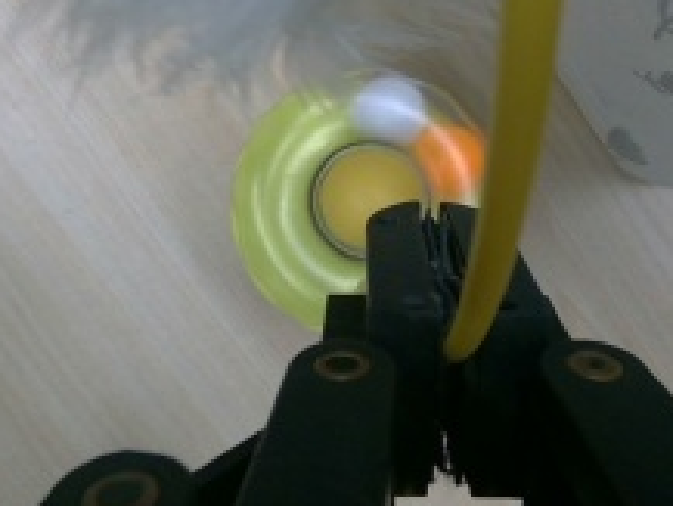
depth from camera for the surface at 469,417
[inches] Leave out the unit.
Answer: 3.3
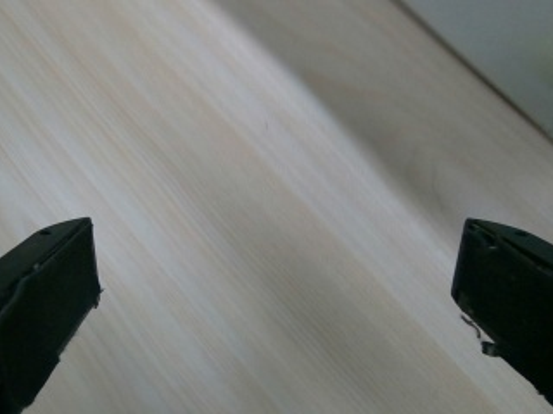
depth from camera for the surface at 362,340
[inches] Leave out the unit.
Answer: 7.6
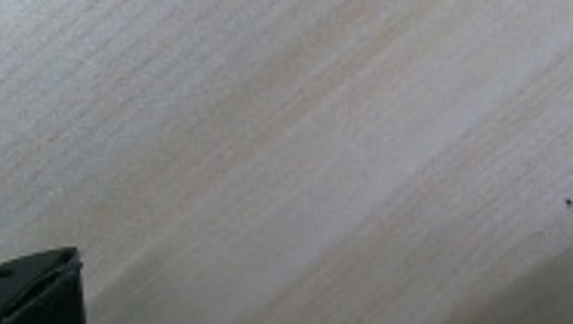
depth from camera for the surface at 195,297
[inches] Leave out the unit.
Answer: 4.3
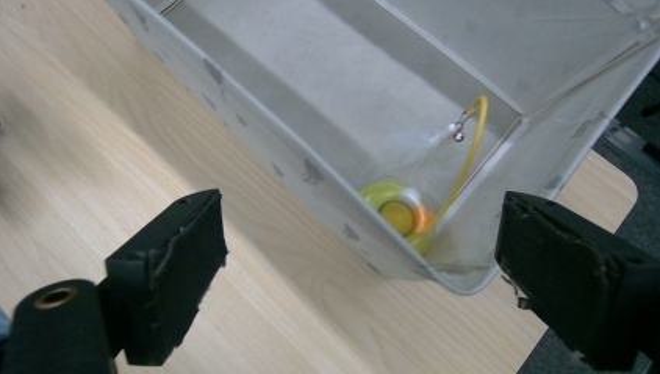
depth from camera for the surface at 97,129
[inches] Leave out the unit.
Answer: 16.4
